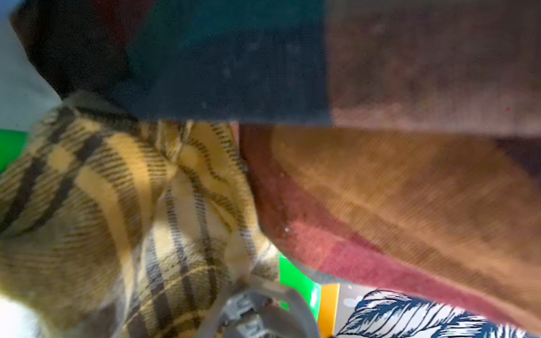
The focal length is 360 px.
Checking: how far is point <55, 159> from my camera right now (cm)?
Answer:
Approximately 7.7 centimeters.
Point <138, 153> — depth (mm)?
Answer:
Point <138, 153> sits about 86 millimeters away.
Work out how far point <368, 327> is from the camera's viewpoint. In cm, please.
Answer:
About 73.0 centimeters from the camera.
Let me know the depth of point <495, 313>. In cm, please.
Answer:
I'd say 7.5 centimeters.
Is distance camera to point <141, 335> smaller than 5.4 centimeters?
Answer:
Nope.
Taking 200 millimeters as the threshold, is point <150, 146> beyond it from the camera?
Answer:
Nope.
